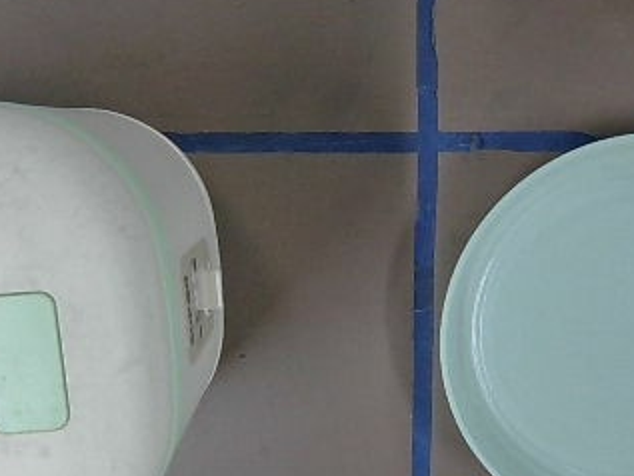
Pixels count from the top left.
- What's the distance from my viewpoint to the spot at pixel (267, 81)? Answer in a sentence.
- It's 46.2 cm away.
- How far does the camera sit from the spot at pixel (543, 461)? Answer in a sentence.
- It's about 46.5 cm away.
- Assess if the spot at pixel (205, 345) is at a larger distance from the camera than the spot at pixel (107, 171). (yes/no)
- Yes.
